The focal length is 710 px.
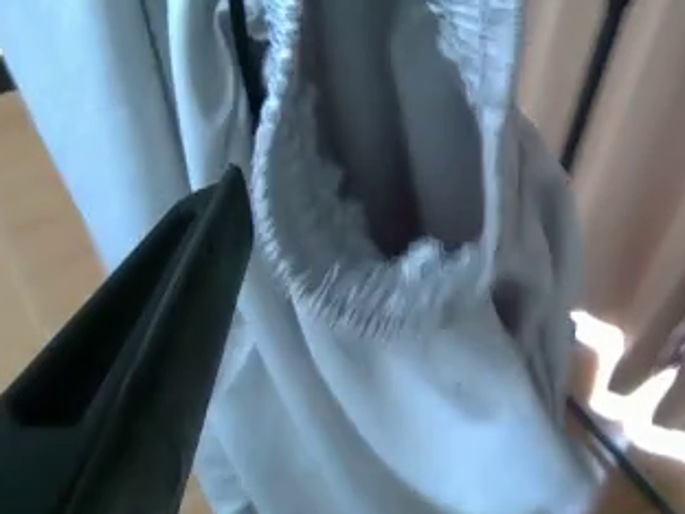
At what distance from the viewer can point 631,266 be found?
101.6cm

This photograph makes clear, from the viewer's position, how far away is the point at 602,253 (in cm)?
106.5

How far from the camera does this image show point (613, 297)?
109.4cm

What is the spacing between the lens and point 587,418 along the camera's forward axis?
114.6cm

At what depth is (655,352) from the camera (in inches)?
42.41

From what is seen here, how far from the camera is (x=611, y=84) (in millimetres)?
880

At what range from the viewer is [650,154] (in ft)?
2.86

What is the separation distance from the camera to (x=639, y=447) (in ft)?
3.61

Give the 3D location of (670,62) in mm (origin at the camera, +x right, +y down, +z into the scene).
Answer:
(379, -225, 777)

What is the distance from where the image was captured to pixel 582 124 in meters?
0.96
